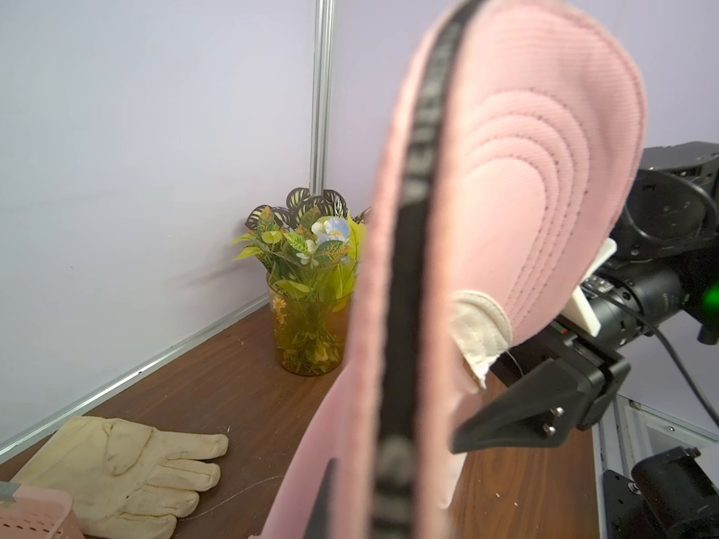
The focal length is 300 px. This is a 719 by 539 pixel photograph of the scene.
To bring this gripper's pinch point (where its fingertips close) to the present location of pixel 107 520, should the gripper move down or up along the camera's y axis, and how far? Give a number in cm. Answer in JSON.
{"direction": "down", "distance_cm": 21.4}

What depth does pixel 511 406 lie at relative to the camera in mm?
175

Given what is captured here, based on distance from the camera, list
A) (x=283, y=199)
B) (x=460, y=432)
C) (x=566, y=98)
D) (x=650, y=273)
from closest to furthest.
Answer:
(x=566, y=98) < (x=460, y=432) < (x=650, y=273) < (x=283, y=199)

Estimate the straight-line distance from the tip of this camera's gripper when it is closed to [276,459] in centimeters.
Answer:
40.1

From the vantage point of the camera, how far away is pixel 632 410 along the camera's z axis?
57.9 centimetres

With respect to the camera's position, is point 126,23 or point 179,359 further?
point 179,359

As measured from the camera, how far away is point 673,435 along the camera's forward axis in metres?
0.543

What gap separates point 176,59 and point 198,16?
0.215 ft

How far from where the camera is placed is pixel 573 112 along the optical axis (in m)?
0.108

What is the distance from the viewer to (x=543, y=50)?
91 millimetres

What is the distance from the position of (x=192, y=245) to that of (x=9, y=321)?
249 mm

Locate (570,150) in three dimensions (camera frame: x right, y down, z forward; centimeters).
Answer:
(7.6, -4.0, 11.7)

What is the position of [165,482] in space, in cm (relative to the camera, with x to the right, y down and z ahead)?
(-25.0, 25.5, 35.9)

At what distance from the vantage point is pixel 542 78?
98 millimetres

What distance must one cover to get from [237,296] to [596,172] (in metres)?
0.662

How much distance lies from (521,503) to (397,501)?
49.8cm

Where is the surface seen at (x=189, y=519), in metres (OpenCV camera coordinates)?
(-0.208, 0.286, 0.339)

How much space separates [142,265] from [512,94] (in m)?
0.551

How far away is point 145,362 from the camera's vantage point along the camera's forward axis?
0.521 m

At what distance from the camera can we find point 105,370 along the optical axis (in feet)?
1.545

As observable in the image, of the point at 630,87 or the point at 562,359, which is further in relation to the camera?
the point at 562,359

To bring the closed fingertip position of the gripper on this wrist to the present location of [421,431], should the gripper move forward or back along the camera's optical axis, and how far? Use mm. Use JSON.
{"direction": "back", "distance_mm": 35}

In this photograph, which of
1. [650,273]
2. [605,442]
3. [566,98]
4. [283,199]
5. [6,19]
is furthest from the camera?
[283,199]

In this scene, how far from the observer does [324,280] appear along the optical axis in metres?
0.496

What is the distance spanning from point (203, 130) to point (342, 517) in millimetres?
567

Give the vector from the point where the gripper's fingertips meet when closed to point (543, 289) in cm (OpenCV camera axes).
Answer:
(9.7, -4.7, 6.8)

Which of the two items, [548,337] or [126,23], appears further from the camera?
[126,23]
